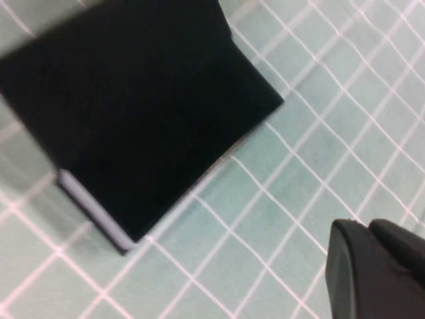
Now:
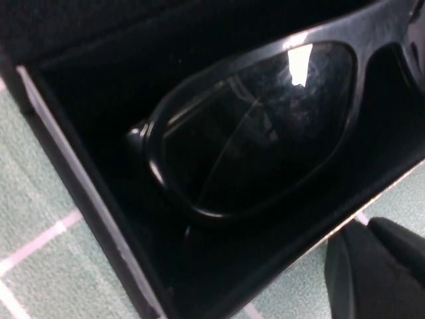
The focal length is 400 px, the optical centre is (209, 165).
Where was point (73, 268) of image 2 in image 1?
[87, 243]
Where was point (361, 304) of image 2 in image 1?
on the gripper
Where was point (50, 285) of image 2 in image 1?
[80, 251]
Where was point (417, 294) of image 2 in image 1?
on the gripper
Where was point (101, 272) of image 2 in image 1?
[98, 244]
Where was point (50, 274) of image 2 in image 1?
[79, 247]
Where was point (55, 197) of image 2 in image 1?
[76, 217]
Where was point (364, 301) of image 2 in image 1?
on the gripper
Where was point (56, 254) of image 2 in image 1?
[80, 239]
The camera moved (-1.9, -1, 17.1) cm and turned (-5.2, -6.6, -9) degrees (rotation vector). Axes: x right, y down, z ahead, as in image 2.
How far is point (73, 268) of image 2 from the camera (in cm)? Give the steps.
In image 1: (87, 243)
Lens distortion: small
Without the rotation = (87, 243) rotated by (5.2, 6.6, 9) degrees = (129, 189)
Shift in y = 189 - 268 = -79 px
Pixels from centre = 189 - 165 = 24 px
Depth = (focal length · move down - pixels from centre · move ahead) / shift = (400 · (-1) - 24 · 17.1) / (-79) = (-400 - 410.4) / (-79) = -810.4 / (-79) = 10.3 cm
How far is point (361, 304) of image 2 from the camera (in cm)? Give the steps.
In image 1: it moves with the camera, so can't triangulate
Depth ≈ 6.7 cm
